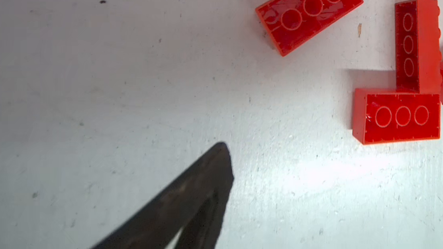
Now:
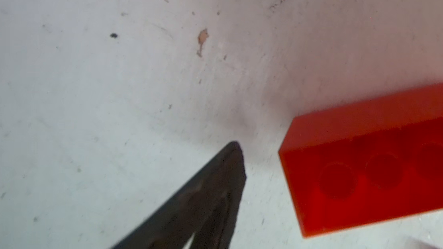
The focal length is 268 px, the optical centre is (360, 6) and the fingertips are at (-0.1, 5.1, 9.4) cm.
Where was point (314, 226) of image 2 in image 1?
[285, 47]
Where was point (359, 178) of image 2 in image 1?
[302, 13]
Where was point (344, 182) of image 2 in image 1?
[294, 19]
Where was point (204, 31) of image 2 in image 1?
out of view
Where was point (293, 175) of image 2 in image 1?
[266, 22]
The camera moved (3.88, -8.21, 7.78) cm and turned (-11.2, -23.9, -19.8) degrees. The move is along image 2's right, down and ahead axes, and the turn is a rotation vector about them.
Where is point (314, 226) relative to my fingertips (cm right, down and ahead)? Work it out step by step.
Same point in image 1: (285, 47)
Lens distortion: small
Corrected for the turn = (285, 47) rotated by (11.2, 23.9, 19.8) degrees = (397, -14)
Shift in y = -14 - 226 = -240 px
Pixels from centre = -14 - 6 = -20 px
Depth = (focal length * move down - pixels from centre * move ahead) / shift = (268 * (-8.21) - (-20) * 7.78) / (-240) = (-2200.28 - (-155.6)) / (-240) = -2044.68 / (-240) = 8.5 cm
Right of the camera ≈ -1.5 cm
Down from the camera ≈ 6.5 cm
Offset = (right, down, depth) - fingertips = (-1.5, 6.5, 8.5) - (-0.1, 5.1, 9.4) = (-1.4, 1.4, -0.9) cm
Between the fingers? yes
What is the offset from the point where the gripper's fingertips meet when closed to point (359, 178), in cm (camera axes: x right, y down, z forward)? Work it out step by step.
Same point in image 1: (302, 13)
Lens distortion: small
Corrected for the turn = (302, 13) rotated by (11.2, 23.9, 19.8) degrees = (424, -40)
Shift in y = -40 - 178 = -218 px
Pixels from centre = -40 - 6 = -46 px
Depth = (focal length * move down - pixels from centre * move ahead) / shift = (268 * (-8.21) - (-46) * 7.78) / (-218) = (-2200.28 - (-357.88)) / (-218) = -1842.4 / (-218) = 8.5 cm
Right of the camera ≈ -0.1 cm
Down from the camera ≈ 5.1 cm
Offset = (right, down, depth) - fingertips = (-0.1, 5.1, 8.5) - (-0.1, 5.1, 9.4) = (0.0, 0.0, -0.9) cm
Between the fingers? yes
